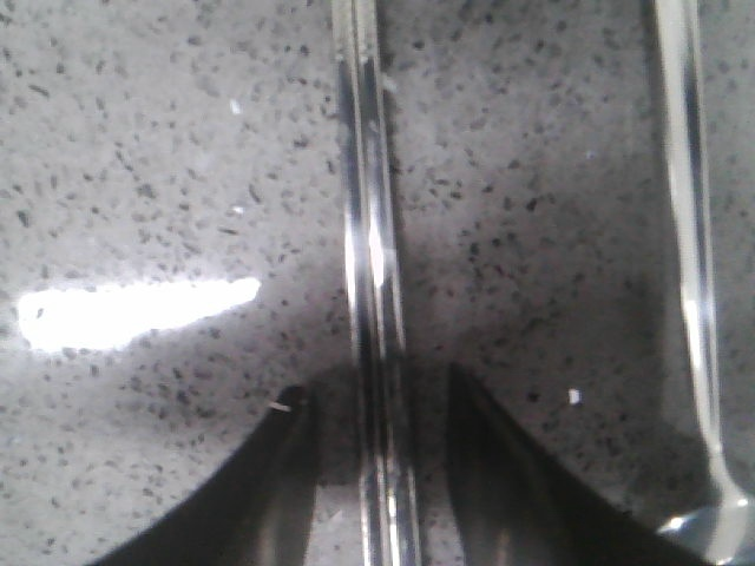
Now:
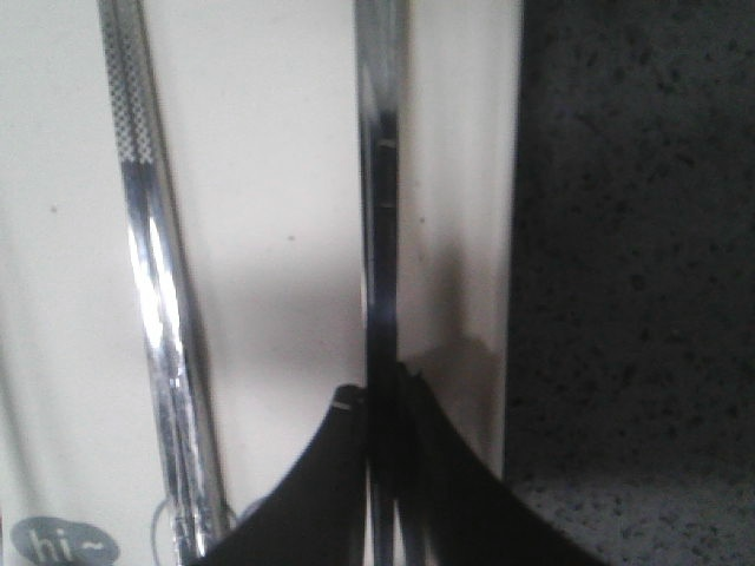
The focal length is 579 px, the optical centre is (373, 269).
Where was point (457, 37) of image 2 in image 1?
out of view
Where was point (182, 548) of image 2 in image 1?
out of view
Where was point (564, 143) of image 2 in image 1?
out of view
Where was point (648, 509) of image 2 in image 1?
[87, 455]
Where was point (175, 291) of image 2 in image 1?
out of view
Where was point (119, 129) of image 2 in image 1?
out of view
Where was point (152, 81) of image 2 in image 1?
out of view
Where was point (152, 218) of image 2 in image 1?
out of view
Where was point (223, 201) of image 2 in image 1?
out of view
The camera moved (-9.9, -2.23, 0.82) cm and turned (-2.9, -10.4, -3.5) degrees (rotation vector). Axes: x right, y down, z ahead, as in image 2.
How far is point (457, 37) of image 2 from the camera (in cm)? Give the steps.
Match in image 1: out of view, so can't triangulate
Estimated depth ~ 10.8 cm
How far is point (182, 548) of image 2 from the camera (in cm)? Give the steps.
Match in image 1: out of view, so can't triangulate
Estimated depth ~ 14.9 cm
